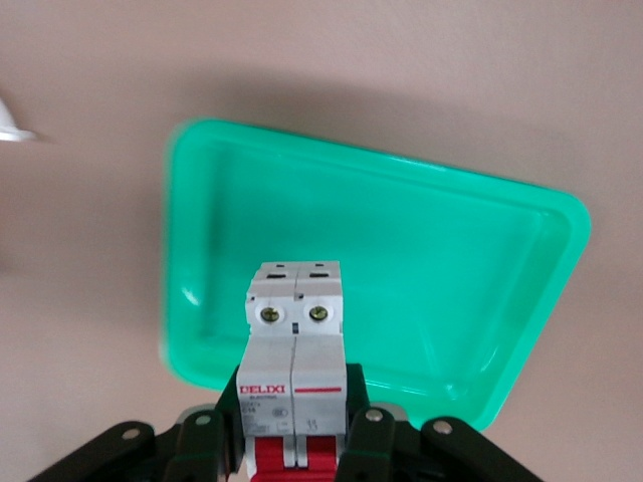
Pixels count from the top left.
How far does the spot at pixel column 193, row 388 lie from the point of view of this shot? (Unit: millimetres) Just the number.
441
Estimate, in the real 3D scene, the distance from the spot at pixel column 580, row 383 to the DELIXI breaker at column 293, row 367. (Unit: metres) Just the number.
0.404
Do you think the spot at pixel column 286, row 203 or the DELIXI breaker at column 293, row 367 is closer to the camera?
DELIXI breaker at column 293, row 367
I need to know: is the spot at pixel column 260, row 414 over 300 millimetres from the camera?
no
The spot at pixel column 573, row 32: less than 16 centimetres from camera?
no
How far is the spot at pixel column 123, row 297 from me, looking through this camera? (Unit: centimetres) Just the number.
39.6
